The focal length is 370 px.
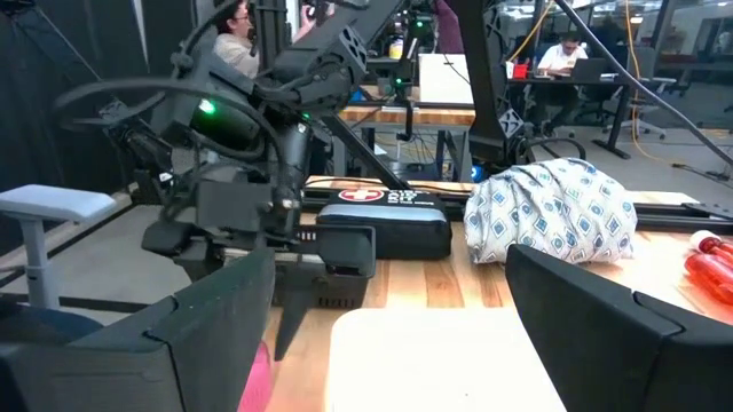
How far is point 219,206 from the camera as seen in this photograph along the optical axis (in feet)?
0.852

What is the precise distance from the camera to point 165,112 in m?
0.275

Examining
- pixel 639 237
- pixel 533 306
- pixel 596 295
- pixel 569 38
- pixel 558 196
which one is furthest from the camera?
pixel 569 38

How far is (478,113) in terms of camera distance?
1.787 ft

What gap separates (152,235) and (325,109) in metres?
0.180

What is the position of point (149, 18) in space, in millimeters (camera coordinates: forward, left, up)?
(2627, 1542, 1327)

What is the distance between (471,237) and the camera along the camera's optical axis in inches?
17.54

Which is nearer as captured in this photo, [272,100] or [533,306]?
[533,306]

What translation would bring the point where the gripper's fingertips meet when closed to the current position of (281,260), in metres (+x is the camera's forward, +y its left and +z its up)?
(0.189, 0.078, -0.027)

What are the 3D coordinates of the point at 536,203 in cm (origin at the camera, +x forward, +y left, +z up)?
(44.4, -20.6, 0.1)

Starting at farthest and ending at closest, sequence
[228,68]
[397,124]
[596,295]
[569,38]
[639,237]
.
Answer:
[569,38]
[397,124]
[639,237]
[228,68]
[596,295]

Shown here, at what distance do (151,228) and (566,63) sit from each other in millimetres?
4069

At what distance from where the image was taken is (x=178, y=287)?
177.7 cm

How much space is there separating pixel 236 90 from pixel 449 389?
0.986ft

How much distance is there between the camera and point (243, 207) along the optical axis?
0.850 feet

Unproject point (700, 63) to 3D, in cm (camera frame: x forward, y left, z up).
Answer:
(362.2, -331.3, 138.8)

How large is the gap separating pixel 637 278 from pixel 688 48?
4556 millimetres

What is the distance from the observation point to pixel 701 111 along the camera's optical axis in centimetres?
372.4

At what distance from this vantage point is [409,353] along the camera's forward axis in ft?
0.975

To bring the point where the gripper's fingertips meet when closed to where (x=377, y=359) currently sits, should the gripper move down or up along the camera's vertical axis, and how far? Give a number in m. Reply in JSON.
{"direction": "down", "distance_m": 0.108}

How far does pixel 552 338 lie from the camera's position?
0.281 ft

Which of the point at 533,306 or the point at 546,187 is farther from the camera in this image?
the point at 546,187

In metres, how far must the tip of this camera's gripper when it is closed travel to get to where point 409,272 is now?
0.371

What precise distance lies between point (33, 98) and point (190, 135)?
2.395 meters

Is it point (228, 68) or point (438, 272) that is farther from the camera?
point (438, 272)

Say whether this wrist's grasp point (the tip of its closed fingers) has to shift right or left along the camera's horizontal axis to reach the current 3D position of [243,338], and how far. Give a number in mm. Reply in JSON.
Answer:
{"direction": "left", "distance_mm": 38}

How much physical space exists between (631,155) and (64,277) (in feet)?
14.821
